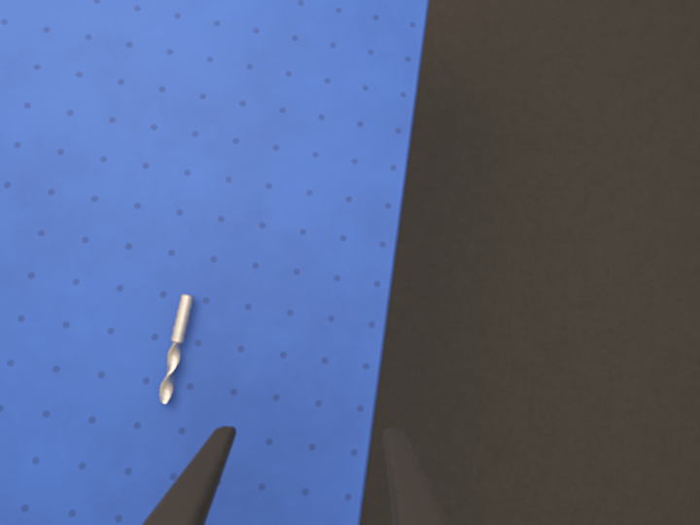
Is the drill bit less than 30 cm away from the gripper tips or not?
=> yes
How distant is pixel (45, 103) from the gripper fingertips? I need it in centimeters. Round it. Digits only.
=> 35
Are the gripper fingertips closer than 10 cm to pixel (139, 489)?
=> no
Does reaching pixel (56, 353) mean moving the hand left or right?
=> left
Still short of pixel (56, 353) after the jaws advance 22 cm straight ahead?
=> no
